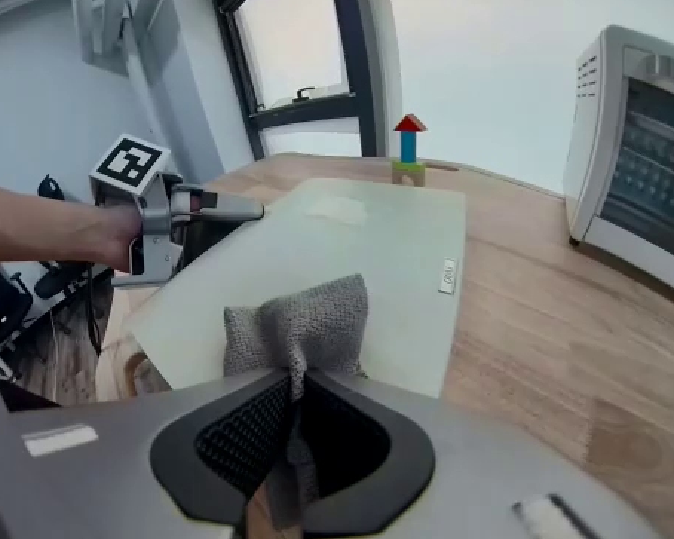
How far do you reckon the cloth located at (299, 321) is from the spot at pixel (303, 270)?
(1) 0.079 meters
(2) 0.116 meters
(1) 0.079 meters
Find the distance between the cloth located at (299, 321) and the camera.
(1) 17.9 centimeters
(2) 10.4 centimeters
(2) 10.4 centimeters
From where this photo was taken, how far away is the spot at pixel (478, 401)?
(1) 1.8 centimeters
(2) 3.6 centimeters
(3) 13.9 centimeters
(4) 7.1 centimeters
(3) 13.9 centimeters
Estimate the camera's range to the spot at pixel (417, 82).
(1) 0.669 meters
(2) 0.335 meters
(1) 0.669 meters
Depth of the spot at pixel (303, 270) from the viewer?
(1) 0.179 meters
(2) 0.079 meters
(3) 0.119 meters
(1) 0.179 meters
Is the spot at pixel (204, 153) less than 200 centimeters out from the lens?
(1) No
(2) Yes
(2) Yes
